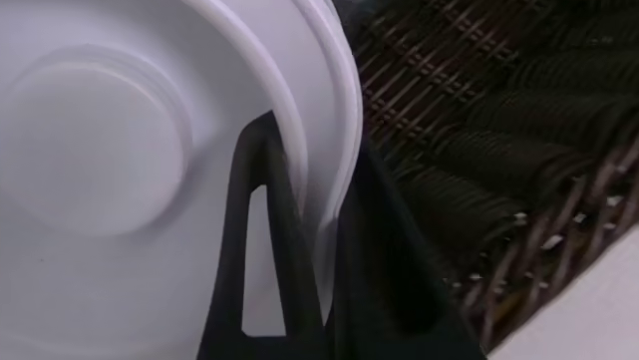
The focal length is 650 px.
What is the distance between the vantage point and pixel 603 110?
0.177m

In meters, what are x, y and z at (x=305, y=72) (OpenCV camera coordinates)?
(-0.003, -0.023, 0.140)

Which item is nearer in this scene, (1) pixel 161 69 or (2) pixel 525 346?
(1) pixel 161 69

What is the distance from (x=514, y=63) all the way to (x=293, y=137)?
13.5cm

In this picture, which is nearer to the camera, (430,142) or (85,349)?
(85,349)

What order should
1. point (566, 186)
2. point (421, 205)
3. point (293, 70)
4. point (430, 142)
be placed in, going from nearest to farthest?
1. point (293, 70)
2. point (566, 186)
3. point (421, 205)
4. point (430, 142)

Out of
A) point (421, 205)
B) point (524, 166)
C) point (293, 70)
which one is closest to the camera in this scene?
point (293, 70)

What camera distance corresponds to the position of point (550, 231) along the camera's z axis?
15.6 centimetres

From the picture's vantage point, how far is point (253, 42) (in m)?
0.136

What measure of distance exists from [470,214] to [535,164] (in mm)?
22

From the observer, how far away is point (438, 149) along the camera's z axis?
24.0 centimetres

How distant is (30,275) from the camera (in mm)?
172

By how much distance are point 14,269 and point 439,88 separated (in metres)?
0.162

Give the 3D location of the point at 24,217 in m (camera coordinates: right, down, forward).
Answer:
(-0.082, 0.011, 0.172)

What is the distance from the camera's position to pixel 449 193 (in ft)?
0.677

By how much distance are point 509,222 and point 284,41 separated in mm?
74

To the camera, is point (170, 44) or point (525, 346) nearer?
point (170, 44)

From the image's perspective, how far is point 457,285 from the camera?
0.538 feet

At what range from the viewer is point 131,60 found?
0.157 meters

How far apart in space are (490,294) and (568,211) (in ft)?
0.087

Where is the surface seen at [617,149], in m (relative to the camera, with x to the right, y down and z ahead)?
(0.070, -0.007, 0.158)

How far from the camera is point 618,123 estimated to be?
0.167 meters

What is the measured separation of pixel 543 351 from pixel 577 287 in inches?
1.08
